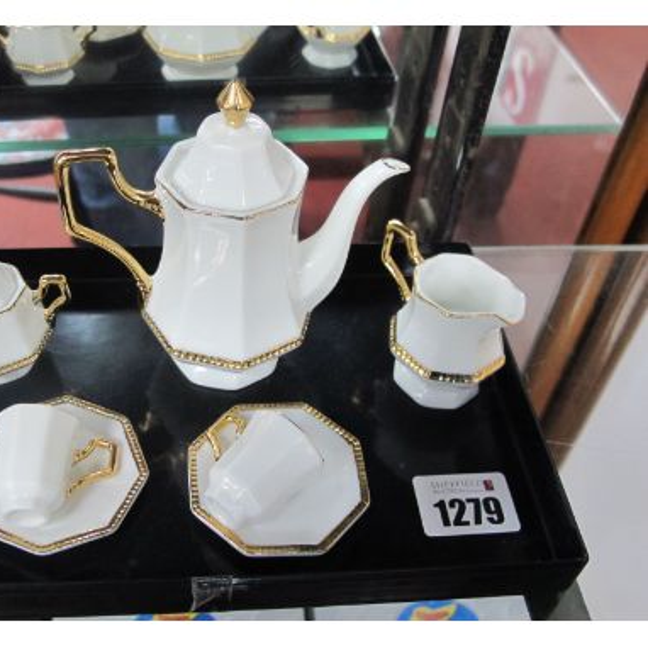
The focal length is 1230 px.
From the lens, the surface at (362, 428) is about 54 centimeters away.
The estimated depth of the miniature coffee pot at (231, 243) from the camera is 48 centimeters.
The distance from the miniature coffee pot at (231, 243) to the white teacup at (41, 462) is 11 centimeters.
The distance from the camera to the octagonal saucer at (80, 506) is 50 centimeters.
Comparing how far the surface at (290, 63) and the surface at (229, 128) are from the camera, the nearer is the surface at (229, 128).
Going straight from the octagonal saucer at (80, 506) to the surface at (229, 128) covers 16 centimeters.
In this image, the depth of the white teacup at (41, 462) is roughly 48 centimeters.
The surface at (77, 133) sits 62 centimeters from the camera.
